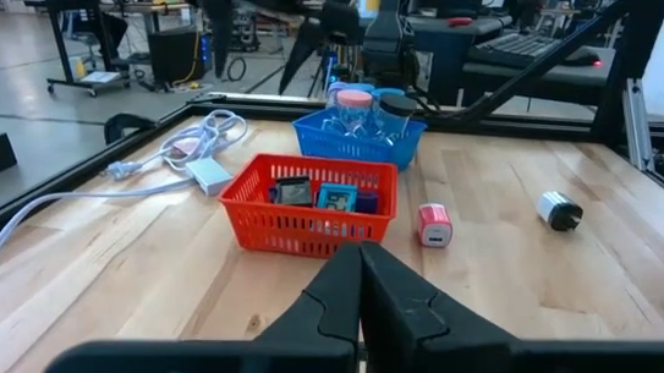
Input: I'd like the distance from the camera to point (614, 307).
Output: ~31.7 centimetres
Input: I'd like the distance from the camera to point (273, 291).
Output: ~32.2 centimetres
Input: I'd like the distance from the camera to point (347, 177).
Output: ~42.7 centimetres
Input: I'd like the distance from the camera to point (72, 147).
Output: ~281.5 centimetres
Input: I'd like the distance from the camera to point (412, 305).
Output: ~6.8 centimetres
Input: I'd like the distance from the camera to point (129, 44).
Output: ~452.6 centimetres
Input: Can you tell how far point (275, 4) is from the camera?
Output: ~39.9 centimetres
